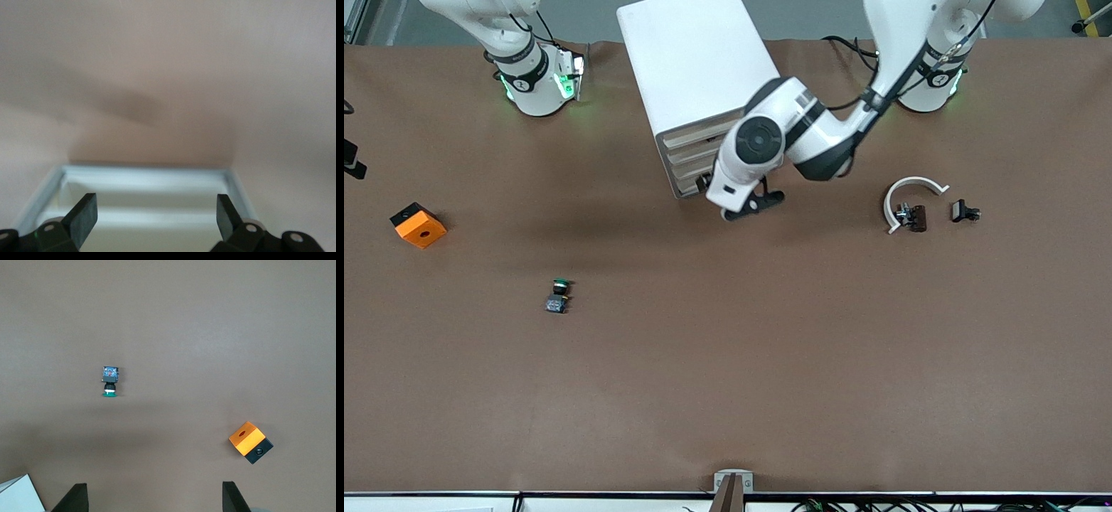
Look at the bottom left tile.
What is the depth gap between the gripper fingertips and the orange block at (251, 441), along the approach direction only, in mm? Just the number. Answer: 388
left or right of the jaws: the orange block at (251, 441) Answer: right
